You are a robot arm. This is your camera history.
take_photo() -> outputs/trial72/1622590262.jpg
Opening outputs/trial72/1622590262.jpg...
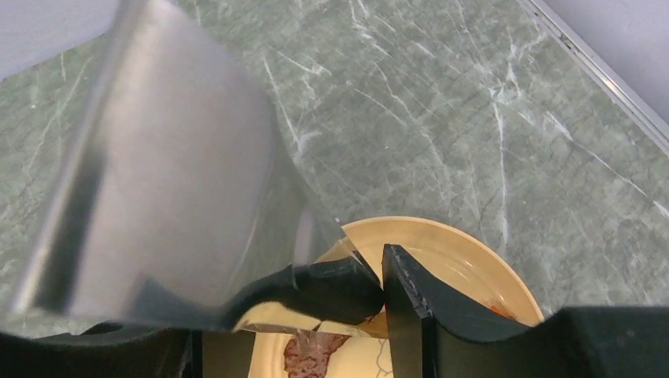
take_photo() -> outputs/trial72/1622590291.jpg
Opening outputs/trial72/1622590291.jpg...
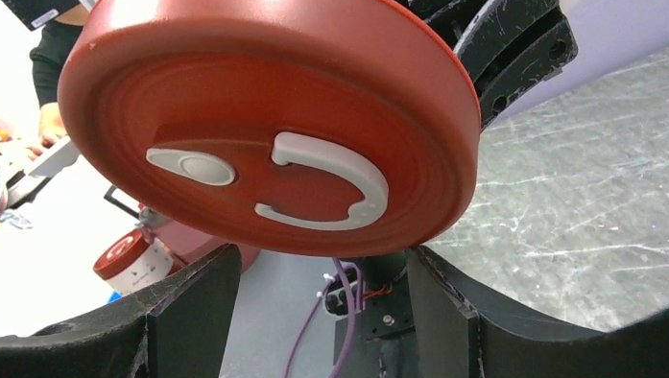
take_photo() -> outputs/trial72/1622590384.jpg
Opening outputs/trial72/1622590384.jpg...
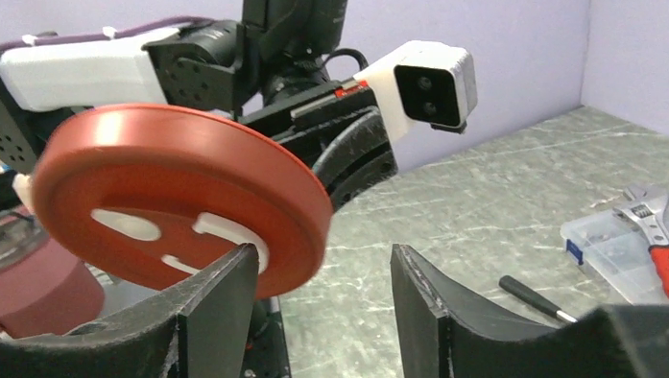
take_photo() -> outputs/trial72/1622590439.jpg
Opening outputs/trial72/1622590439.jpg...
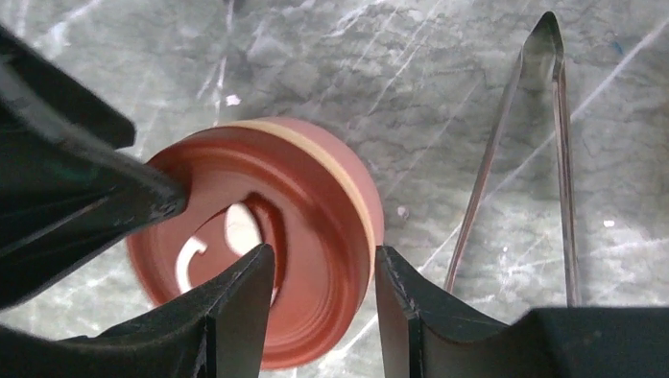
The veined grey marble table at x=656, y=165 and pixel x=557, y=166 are 4.0 cm apart.
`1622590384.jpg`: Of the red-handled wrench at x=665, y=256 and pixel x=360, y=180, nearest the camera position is pixel x=360, y=180.
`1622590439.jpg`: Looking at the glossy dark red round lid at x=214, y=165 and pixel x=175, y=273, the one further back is pixel x=175, y=273.
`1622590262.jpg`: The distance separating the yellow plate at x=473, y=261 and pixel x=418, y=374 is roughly 22.9 cm.
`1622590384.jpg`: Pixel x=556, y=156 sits 73.8 cm from the camera.
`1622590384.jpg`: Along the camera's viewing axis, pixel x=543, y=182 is 68.4 cm out.
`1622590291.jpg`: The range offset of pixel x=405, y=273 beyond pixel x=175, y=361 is 43.1 cm.
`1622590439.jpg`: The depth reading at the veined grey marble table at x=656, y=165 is 18.3 cm.
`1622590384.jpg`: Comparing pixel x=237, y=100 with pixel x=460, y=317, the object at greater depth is pixel x=237, y=100.
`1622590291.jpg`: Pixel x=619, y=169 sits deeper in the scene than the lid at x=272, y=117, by 39.0 cm.
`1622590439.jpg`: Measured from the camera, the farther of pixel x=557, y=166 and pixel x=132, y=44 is pixel x=132, y=44.
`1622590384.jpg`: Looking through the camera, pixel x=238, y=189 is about 13.7 cm away.
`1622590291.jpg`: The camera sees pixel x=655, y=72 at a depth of 58.8 cm.
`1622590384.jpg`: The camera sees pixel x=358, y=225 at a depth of 72.8 cm.
